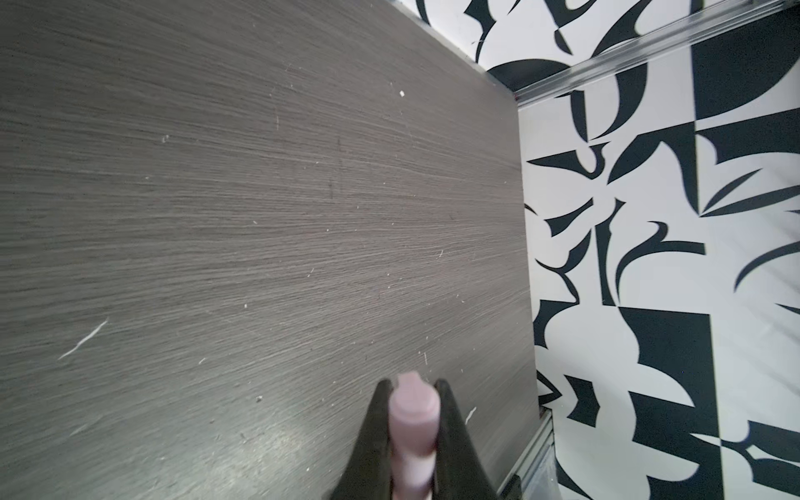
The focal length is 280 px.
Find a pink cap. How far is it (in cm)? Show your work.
Location: (415, 405)
Endpoints: (390, 435), (436, 435)
Apparent size = 436 - 390 = 46 px
Physical size ≈ 1.1 cm
Depth = focal length · physical size / apparent size = 280 · 1.1 / 46 = 6.7 cm
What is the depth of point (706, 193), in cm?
49.9
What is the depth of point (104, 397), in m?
0.166
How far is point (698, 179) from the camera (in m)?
0.505
